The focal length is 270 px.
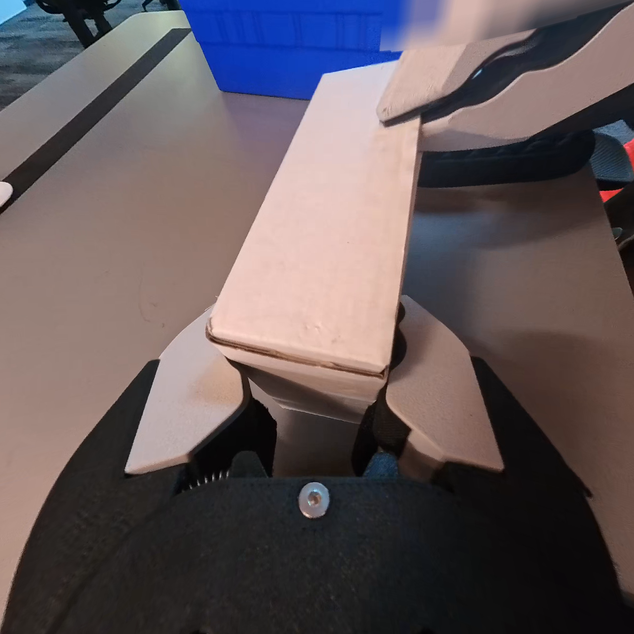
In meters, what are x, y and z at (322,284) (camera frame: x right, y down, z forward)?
(0.002, -0.010, 0.077)

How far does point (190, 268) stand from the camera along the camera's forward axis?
22.5 centimetres

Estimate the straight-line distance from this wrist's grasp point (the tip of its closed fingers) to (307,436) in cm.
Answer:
8.1

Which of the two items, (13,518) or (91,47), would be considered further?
(91,47)

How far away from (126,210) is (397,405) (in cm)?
31.7

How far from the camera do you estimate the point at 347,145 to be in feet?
0.343

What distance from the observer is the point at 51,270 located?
237mm

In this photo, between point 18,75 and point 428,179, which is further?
point 18,75

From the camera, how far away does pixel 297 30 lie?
27.1 cm

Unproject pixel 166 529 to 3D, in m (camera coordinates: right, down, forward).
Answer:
(-0.026, 0.037, 0.046)

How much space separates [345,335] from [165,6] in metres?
4.576

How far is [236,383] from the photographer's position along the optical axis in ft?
0.257

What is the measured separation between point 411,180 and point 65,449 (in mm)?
240

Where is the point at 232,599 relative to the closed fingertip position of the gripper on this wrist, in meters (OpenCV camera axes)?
(-0.012, 0.051, -0.105)

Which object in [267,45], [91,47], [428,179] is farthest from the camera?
[91,47]

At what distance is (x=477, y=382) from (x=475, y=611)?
0.052 m

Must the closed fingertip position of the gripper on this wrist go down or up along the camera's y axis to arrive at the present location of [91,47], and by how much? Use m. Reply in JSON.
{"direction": "up", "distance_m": 0.488}

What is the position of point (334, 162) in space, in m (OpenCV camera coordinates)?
(0.007, -0.059, 0.101)

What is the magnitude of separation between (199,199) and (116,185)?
0.107 meters

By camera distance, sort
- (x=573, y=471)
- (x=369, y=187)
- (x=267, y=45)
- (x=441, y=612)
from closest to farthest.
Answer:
1. (x=441, y=612)
2. (x=369, y=187)
3. (x=573, y=471)
4. (x=267, y=45)

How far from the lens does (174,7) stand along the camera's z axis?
87.38 inches

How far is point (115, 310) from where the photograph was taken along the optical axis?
0.211m

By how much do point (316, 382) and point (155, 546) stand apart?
1.99 inches

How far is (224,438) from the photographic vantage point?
0.217 feet

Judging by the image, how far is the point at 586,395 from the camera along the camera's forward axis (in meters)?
0.153

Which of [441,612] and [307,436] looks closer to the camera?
[441,612]

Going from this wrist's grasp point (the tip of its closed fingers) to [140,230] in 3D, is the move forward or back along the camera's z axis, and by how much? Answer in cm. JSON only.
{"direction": "forward", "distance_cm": 10.7}
